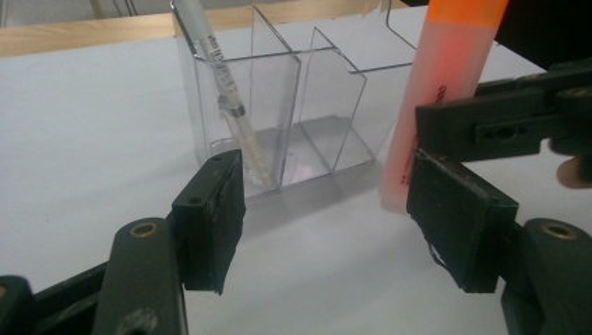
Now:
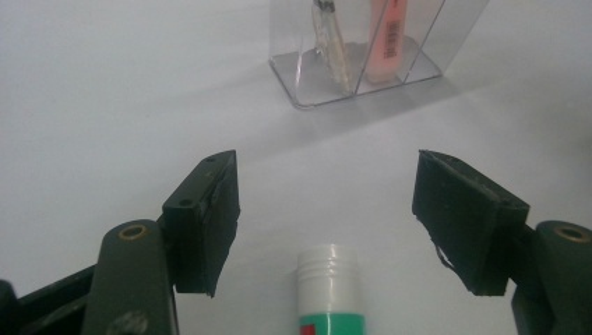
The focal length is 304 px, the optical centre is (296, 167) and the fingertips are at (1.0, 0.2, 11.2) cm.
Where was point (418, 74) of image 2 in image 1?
[348, 159]
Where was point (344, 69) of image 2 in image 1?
[261, 166]
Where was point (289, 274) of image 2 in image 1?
out of view
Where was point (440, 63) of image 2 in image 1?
[372, 145]
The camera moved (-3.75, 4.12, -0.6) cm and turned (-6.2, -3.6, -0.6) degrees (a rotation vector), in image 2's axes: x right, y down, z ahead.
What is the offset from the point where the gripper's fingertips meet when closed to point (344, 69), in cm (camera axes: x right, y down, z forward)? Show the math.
In image 1: (261, 166)
Lens distortion: small
Corrected for the turn = (261, 166) rotated by (6.2, 3.6, 0.6) degrees = (280, 133)
Parallax in x = 280 − 344 = -64 px
Pixels from centre = 280 − 296 = -16 px
Depth = (focal length × move right − pixels from centre × move ahead) / parallax = (304 × (-3.75) − (-16) × (-0.6)) / (-64) = (-1140 − 9.6) / (-64) = -1149.6 / (-64) = 18.0 cm
Right of the camera = (x − centre x) × depth / focal length = (344 − 296) × 18.0 / 304 = 2.8 cm
Down from the camera = (y − centre y) × depth / focal length = (69 − 167) × 18.0 / 304 = -5.8 cm
From the fingertips = (right, down, depth) − fingertips = (2.8, -5.8, 18.0) − (1.0, 0.2, 11.2) = (1.8, -6.0, 6.8) cm
Between the fingers? no
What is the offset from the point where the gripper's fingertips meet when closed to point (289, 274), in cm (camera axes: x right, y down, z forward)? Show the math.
In image 1: out of view, so can't triangulate
Depth ≈ 13.9 cm
Right of the camera = (x − centre x) × depth / focal length = (289 − 296) × 13.9 / 304 = -0.3 cm
Down from the camera = (y − centre y) × depth / focal length = (274 − 167) × 13.9 / 304 = 4.9 cm
From the fingertips = (right, down, depth) − fingertips = (-0.3, 4.9, 13.9) − (1.0, 0.2, 11.2) = (-1.3, 4.7, 2.7) cm
Between the fingers? no
